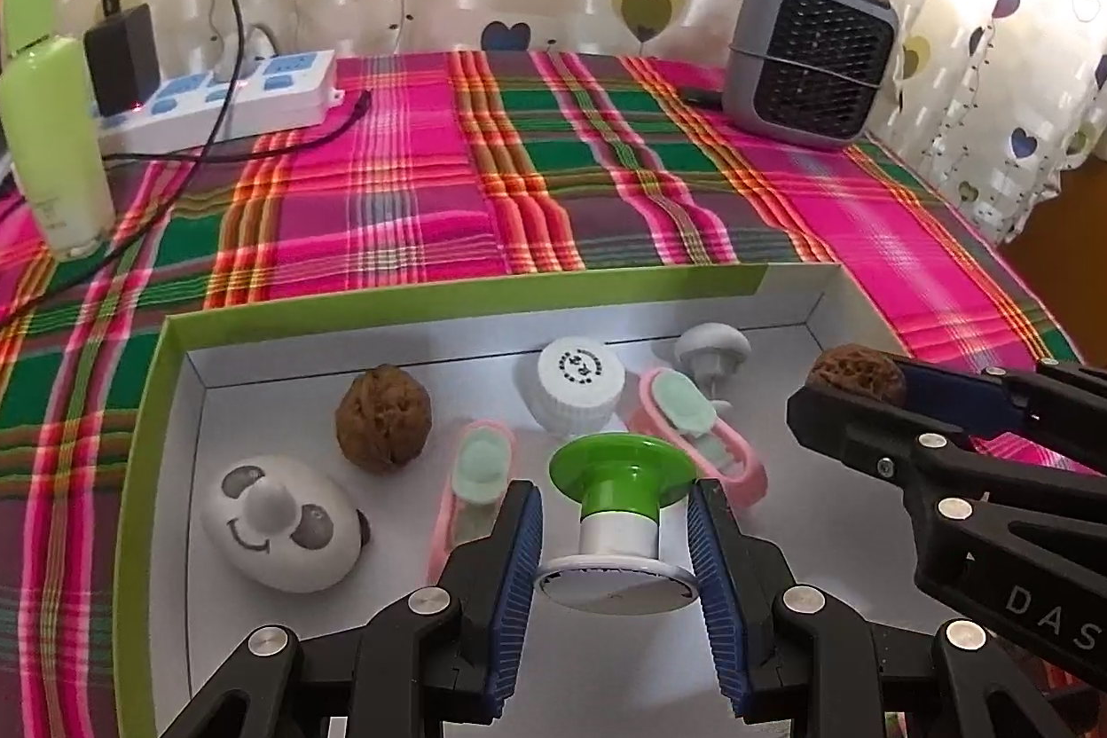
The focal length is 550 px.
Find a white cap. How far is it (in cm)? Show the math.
Position in the image: (577, 391)
Edge pixels: (535, 378), (619, 397)
Apparent span = √((619 − 535)² + (397 − 378)²) = 86 px
Actual span ≈ 2.5 cm
Distance from the camera = focal length × actual span ÷ apparent span = 550 × 2.5 ÷ 86 = 16.0 cm
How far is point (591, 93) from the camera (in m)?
0.349
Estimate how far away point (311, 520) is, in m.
0.115
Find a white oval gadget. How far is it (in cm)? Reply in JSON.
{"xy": [281, 520], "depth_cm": 10.9}
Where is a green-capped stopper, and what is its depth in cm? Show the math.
Position in the image: (606, 472)
Edge pixels: (549, 473), (694, 480)
Apparent span = √((694 − 549)² + (480 − 473)²) = 145 px
Actual span ≈ 3.2 cm
Distance from the camera = focal length × actual span ÷ apparent span = 550 × 3.2 ÷ 145 = 12.1 cm
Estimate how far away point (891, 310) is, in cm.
24.9
